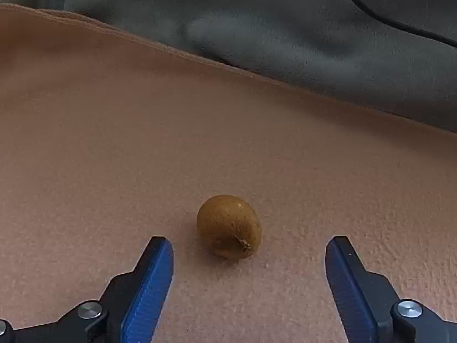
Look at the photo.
Q1. is the brown kiwi-like fruit at <230, 231> down or up from the peach cloth at <79, 138> in the photo? one word answer
A1. down

Q2. From the viewpoint of the camera, is the peach cloth at <79, 138> to the right or left of the brown kiwi-like fruit at <230, 231>?
A2. left

Q3. Is the brown kiwi-like fruit at <230, 231> narrow enough to grasp if the fingers open to 6 cm? Write 1 for yes and 0 for no.
A3. 1

